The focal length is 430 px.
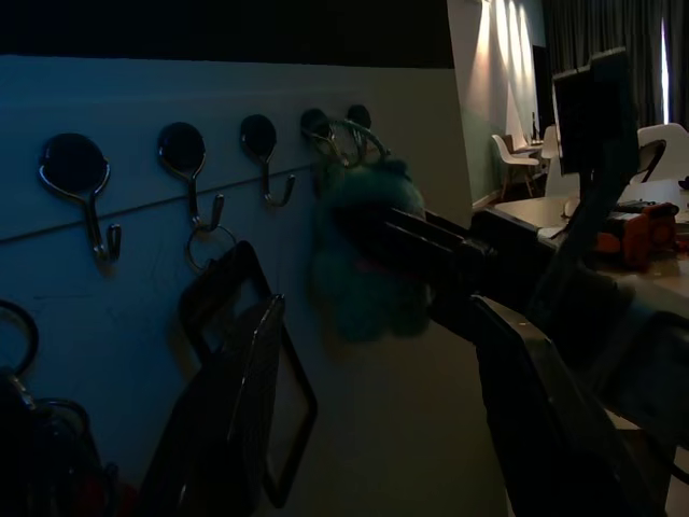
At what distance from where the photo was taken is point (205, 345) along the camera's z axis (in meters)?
0.159

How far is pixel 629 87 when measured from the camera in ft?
0.527

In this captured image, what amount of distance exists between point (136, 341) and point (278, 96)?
0.465 ft

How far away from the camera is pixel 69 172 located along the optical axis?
0.459 ft

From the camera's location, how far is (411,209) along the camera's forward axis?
228 mm

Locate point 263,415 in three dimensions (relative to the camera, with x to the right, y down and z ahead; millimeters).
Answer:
(-16, 31, 86)

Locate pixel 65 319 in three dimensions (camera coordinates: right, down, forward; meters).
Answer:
(-0.091, 0.019, 0.141)

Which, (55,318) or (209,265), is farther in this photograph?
(209,265)

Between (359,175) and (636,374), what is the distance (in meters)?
0.159

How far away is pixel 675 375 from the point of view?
173 millimetres

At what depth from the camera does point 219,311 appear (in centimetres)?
18.4

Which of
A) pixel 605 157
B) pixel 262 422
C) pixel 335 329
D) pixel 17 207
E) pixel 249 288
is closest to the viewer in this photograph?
pixel 262 422

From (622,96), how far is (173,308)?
194 millimetres

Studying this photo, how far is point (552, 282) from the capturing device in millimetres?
186

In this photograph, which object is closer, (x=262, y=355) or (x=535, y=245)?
(x=262, y=355)

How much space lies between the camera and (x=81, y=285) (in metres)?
0.145

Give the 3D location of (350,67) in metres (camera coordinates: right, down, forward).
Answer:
(0.005, -0.127, 0.281)

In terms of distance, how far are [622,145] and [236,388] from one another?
0.557ft

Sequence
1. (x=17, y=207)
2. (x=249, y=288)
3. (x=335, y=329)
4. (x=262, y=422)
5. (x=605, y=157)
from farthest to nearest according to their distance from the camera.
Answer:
(x=335, y=329) > (x=249, y=288) > (x=605, y=157) > (x=17, y=207) > (x=262, y=422)

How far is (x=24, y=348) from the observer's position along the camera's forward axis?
0.132 m

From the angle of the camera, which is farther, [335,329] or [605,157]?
[335,329]

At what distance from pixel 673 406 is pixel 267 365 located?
176mm

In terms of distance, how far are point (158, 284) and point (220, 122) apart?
0.079 meters
